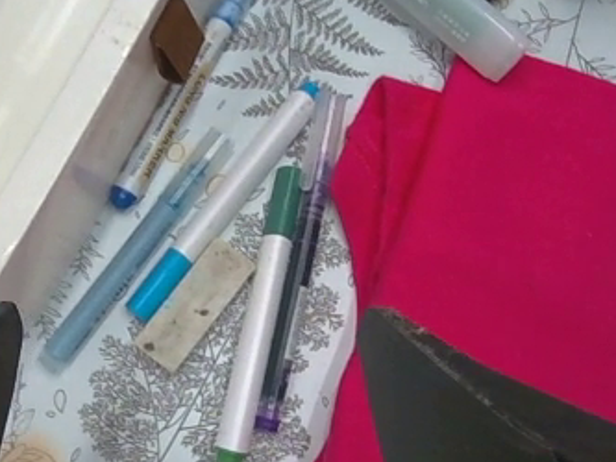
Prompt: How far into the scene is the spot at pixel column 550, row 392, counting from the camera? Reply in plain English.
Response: 11.3 inches, roughly.

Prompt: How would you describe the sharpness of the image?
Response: Somewhat soft, with limited fine detail

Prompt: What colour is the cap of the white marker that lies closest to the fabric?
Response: Green

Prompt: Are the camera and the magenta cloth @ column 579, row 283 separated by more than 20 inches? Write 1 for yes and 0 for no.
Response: 0

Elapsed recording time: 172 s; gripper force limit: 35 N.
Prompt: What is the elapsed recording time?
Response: 172 s

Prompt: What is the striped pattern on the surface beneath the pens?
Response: The surface is not striped; it has a printed pattern of leaves and plants.

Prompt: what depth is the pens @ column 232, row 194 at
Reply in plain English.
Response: Estimated at 11.8 inches.

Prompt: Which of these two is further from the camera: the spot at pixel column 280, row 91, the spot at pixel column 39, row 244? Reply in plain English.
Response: the spot at pixel column 280, row 91

